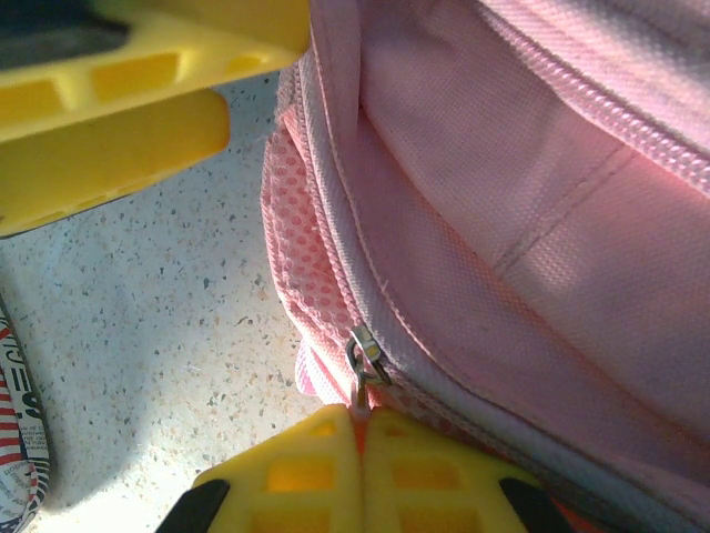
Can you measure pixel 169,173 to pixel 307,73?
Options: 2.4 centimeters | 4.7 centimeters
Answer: 4.7 centimeters
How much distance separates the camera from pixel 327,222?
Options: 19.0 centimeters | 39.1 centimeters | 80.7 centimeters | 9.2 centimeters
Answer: 9.2 centimeters
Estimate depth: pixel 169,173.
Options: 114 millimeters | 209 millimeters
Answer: 114 millimeters
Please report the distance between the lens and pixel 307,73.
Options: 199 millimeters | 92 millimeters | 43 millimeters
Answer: 92 millimeters
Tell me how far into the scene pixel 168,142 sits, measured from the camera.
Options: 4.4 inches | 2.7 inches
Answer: 4.4 inches
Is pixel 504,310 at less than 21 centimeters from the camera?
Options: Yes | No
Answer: Yes
